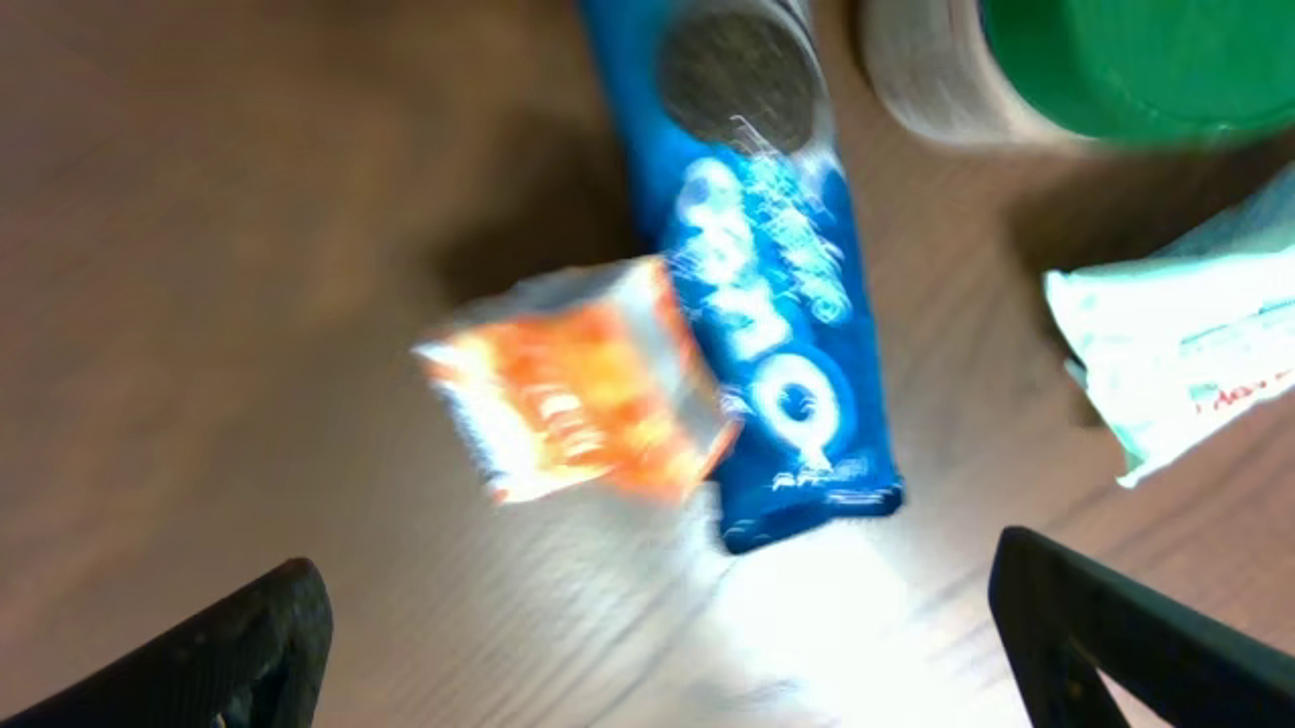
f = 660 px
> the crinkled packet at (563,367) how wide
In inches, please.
2.7
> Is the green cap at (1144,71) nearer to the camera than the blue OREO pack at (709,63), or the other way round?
green cap
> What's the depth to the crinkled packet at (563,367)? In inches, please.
6.8
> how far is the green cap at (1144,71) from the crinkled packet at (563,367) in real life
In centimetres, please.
13.7
